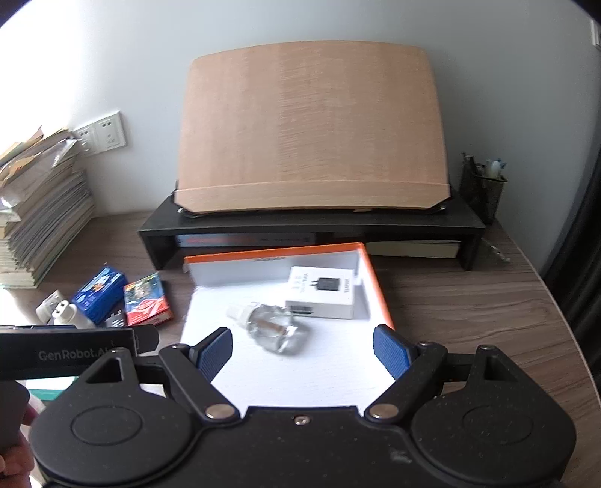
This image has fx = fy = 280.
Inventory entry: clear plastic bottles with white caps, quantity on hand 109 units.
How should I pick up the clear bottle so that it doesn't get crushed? Grip it gently around its body
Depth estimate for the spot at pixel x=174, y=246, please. About 44.0 centimeters from the camera.
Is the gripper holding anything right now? No, its jaws are empty
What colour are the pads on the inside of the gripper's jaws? Blue
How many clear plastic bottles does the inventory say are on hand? The inventory lists 109 units on hand.
